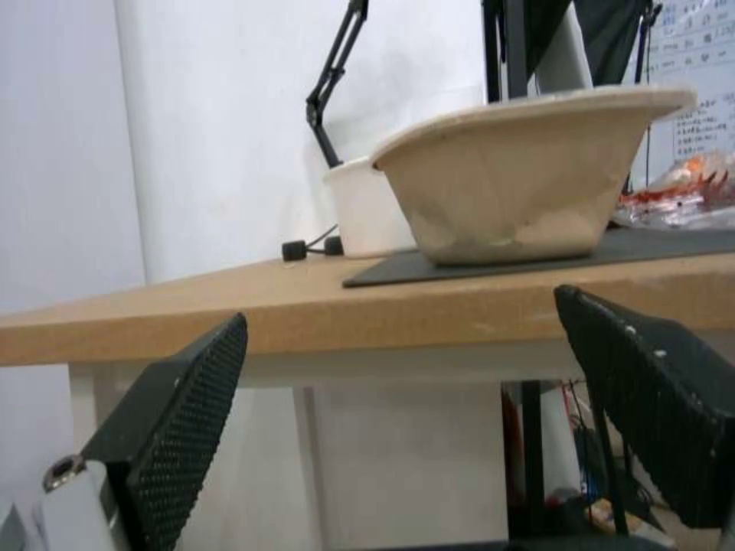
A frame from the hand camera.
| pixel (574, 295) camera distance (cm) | 11.0 |
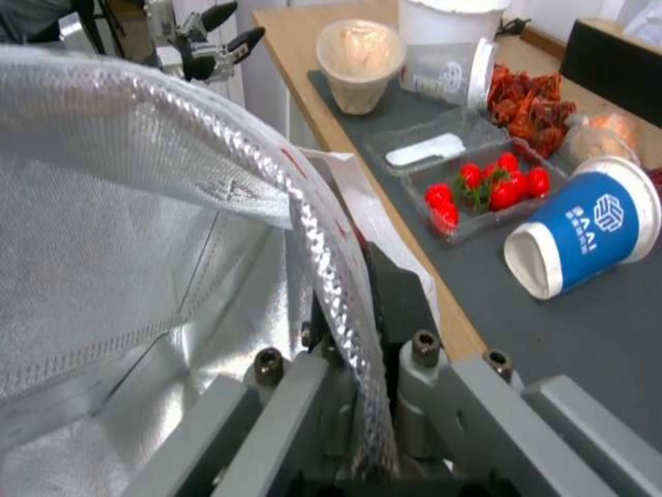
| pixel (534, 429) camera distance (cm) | 6.6 |
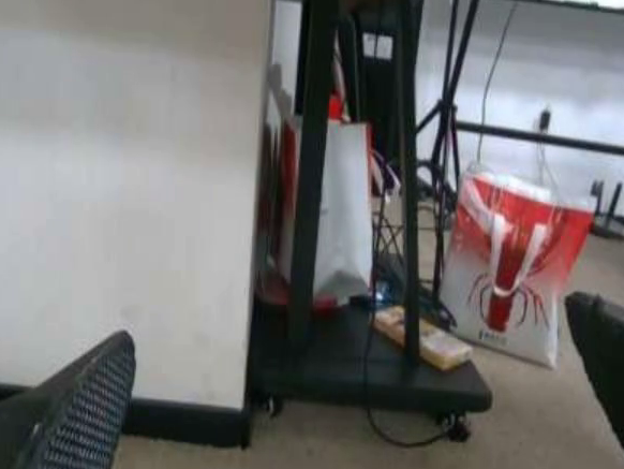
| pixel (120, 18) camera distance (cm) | 66.9 |
